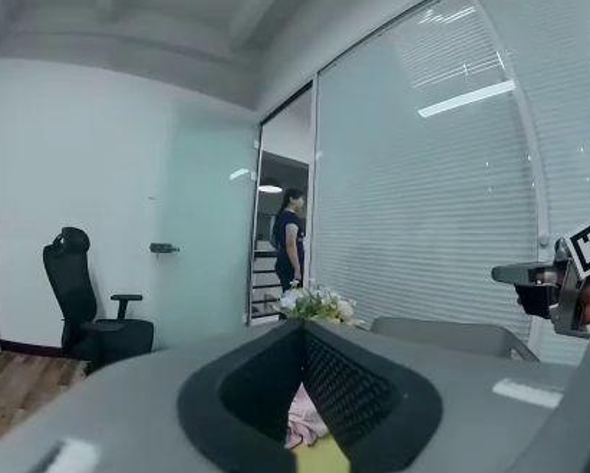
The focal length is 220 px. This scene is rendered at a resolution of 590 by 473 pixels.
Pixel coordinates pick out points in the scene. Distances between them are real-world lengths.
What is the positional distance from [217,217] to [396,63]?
6.186 ft

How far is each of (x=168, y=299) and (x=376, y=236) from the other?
6.026 ft

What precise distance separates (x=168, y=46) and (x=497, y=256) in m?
3.19

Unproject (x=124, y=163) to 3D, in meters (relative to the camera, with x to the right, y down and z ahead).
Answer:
(-1.505, -0.611, 1.548)

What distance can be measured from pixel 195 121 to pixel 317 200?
1.54m

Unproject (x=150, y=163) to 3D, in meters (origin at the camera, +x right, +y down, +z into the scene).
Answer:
(-1.308, -0.634, 1.668)

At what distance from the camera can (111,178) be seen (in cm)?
150.0

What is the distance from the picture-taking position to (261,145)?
7.514 ft

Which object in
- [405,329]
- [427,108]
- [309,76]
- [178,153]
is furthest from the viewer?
[178,153]

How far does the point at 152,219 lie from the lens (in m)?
1.72

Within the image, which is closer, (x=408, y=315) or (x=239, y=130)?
(x=408, y=315)

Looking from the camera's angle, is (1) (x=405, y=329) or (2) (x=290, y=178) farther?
(2) (x=290, y=178)

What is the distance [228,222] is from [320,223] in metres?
1.13

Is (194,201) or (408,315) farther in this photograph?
(194,201)

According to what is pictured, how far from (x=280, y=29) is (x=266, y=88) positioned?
2.909 feet

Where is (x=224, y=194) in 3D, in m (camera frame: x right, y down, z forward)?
(-0.700, -0.407, 2.061)

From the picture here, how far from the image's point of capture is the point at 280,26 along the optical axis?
196.5cm

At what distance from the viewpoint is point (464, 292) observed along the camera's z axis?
2.163ft

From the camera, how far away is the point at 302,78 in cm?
156.4

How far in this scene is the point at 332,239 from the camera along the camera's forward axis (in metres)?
1.24

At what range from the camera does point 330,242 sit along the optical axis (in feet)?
4.08

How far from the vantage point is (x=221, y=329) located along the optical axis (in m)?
2.07

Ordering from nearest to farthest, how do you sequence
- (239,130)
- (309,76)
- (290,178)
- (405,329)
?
(405,329) < (309,76) < (239,130) < (290,178)
